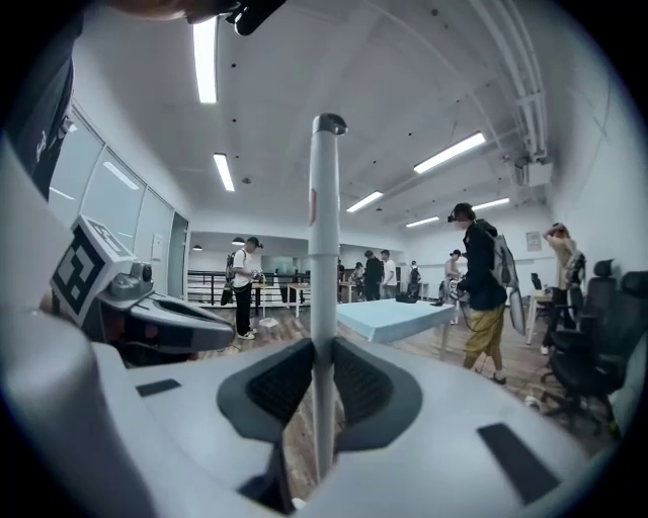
What's the range from the camera to the point at (343, 282), in centimeters? -> approximately 520 cm
camera to the point at (388, 134) distance pls
(in centimeters) -> approximately 211 cm
Tell which is farther away: the point at (319, 157) or the point at (289, 234). -> the point at (289, 234)
Farther one, the point at (185, 290) or the point at (436, 271)? -> the point at (436, 271)
